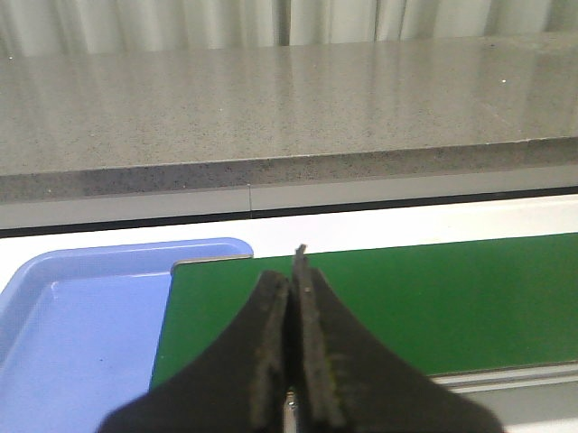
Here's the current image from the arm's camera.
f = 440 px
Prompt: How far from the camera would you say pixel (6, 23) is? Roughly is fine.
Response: 104 cm

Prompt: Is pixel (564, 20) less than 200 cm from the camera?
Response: Yep

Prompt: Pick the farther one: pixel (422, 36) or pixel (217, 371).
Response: Pixel (422, 36)

